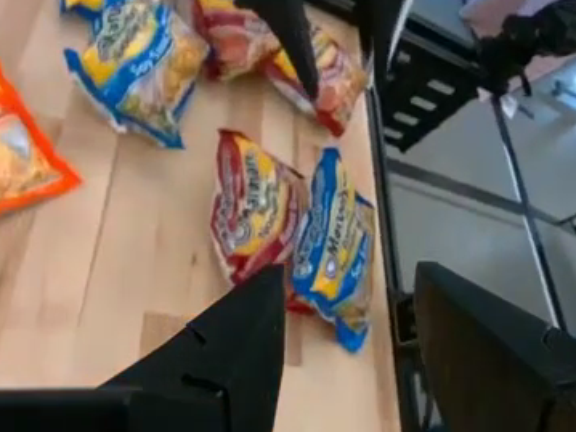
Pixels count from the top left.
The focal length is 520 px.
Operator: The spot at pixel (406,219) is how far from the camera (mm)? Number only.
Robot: 1992
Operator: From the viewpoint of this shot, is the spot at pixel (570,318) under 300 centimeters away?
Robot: Yes.
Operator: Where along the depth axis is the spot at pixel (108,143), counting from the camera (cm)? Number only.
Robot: 43.3
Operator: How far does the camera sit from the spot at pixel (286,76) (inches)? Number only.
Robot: 21.2
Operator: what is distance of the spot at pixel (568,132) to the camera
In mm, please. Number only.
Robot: 3116
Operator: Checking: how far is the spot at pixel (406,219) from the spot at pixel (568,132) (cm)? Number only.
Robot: 177.7
